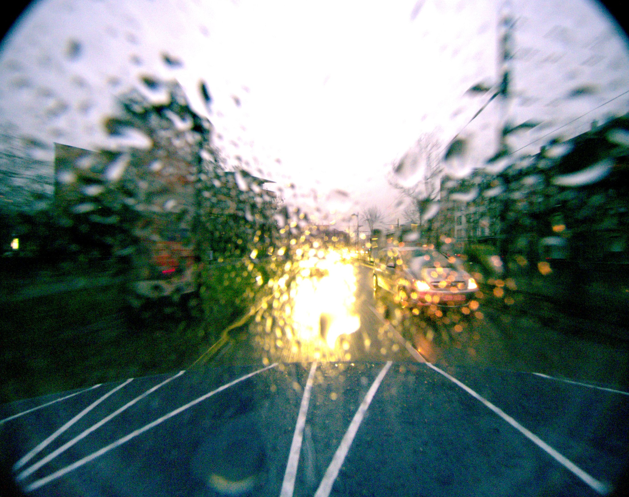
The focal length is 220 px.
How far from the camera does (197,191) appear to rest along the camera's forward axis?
4562mm

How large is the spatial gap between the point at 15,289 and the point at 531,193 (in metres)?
58.9

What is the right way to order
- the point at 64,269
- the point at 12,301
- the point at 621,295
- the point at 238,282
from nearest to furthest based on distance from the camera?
the point at 621,295 → the point at 12,301 → the point at 238,282 → the point at 64,269

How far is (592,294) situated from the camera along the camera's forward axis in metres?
4.50

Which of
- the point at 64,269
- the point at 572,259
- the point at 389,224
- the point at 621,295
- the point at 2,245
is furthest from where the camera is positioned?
the point at 389,224

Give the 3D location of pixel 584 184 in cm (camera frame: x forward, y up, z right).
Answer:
(479, 144, 584)

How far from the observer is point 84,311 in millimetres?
5231

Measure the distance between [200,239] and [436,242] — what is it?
254ft

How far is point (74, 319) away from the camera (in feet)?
15.6

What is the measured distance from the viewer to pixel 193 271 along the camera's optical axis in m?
4.55

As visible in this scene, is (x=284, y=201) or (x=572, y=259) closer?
(x=572, y=259)

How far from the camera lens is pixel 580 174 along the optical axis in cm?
480

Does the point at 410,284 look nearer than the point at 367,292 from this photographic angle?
Yes

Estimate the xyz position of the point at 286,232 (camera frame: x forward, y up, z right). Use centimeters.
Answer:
(3788, 317, -503)

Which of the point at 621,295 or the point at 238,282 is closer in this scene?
the point at 621,295

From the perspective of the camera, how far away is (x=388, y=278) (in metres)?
6.66

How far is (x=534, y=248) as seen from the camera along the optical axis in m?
38.4

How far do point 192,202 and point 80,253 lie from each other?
61.1 feet

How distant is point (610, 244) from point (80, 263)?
5327 centimetres

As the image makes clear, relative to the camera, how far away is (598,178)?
4622 mm

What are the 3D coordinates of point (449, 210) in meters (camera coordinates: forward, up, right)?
(64.07, 11.68, 38.69)

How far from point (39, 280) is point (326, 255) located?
45.8 ft

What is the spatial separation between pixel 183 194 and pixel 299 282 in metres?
8.07
